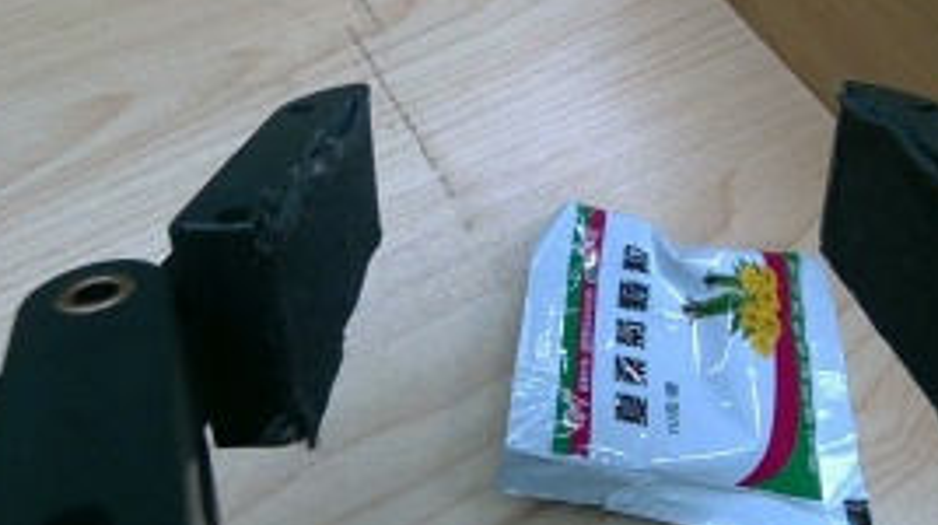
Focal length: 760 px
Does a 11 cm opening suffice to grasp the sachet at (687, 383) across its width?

Yes.

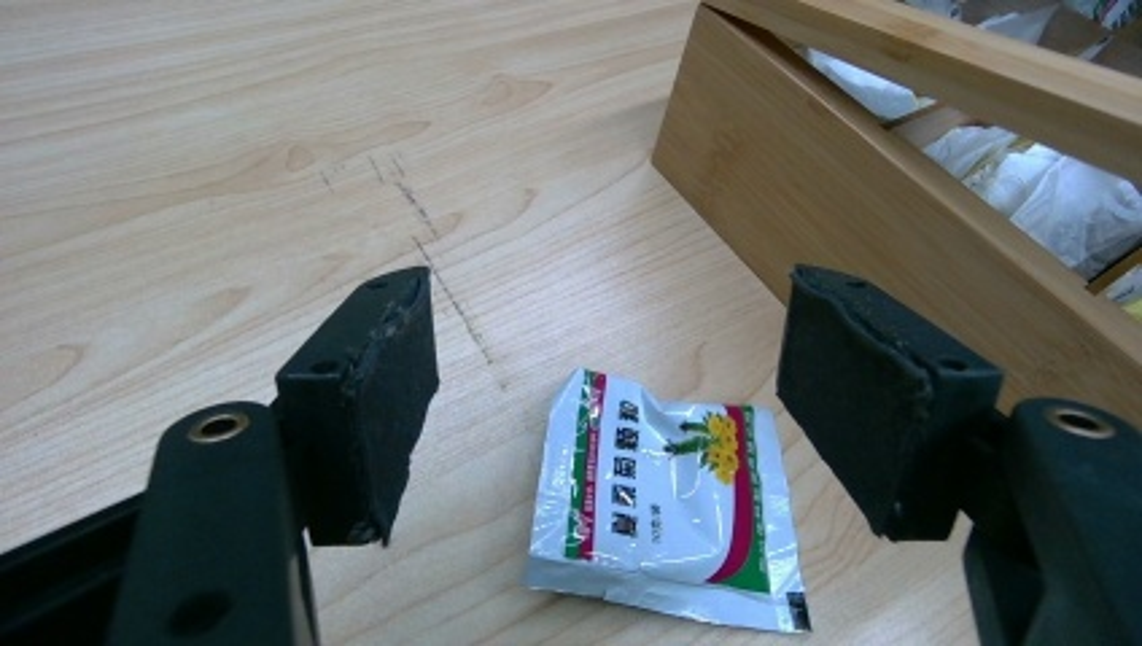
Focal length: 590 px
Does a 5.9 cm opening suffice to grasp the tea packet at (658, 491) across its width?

No.

